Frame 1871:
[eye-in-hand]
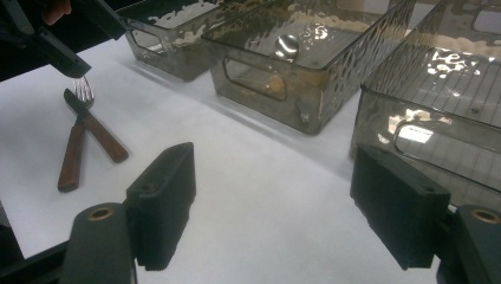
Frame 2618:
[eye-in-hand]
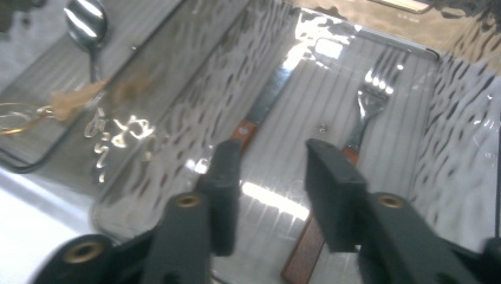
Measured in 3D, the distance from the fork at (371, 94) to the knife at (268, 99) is 9 centimeters.
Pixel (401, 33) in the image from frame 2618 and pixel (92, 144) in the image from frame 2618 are 27 centimeters apart.
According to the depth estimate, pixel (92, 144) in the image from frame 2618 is 14 centimeters from the camera.
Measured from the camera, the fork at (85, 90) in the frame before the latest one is 37 centimeters away.
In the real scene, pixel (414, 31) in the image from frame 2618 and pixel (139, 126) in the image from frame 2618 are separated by 25 centimeters, point to point.
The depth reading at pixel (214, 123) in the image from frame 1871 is 29 centimeters.
